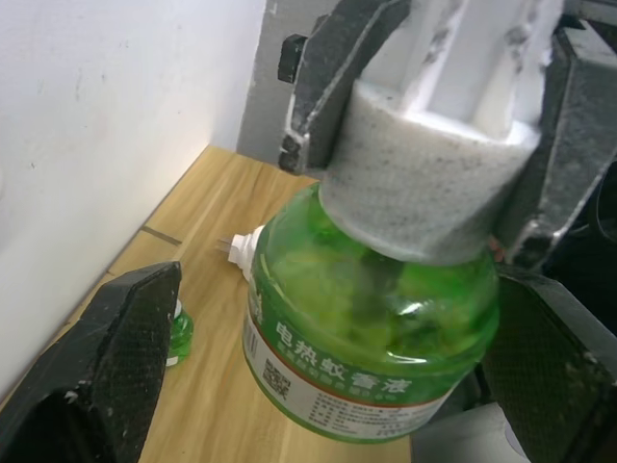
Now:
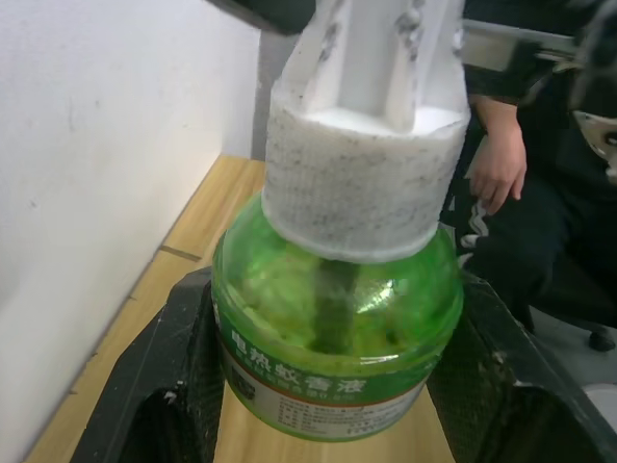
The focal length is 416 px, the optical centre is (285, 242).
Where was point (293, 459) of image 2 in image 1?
[255, 439]
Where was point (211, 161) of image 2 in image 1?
[199, 151]
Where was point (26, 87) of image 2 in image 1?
[42, 51]
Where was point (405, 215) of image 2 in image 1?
moved
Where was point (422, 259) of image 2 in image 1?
on the gripper
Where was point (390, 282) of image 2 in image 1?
moved
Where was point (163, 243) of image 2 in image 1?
[145, 224]
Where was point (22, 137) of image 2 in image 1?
[31, 99]
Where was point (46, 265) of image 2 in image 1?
[35, 227]
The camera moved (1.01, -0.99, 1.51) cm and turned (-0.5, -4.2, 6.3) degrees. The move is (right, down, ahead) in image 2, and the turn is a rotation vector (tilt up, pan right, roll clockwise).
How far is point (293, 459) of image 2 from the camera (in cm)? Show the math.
In image 1: (255, 439)
Lens distortion: small
With the camera's turn undone = (255, 439) rotated by (0.5, 4.2, -6.3) degrees = (307, 435)
Shift in y = 435 − 459 = -24 px
Pixels from centre = 435 − 242 = 193 px
Depth = (focal length × move down − pixels from centre × move ahead) / shift = (416 × (-0.99) − 193 × 1.51) / (-24) = (-411.84 − 291.43) / (-24) = -703.27 / (-24) = 29.3 cm
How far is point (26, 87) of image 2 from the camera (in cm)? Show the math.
In image 1: (42, 51)
Lens distortion: small
With the camera's turn undone = (42, 51) rotated by (0.5, 4.2, -6.3) degrees = (62, 80)
Shift in x = 62 − 26 = 36 px
Pixels from centre = 62 − 285 = -223 px
Depth = (focal length × move right − pixels from centre × move ahead) / shift = (416 × 1.01 − (-223) × 1.51) / 36 = (420.16 − (-336.73)) / 36 = 756.89 / 36 = 21.0 cm
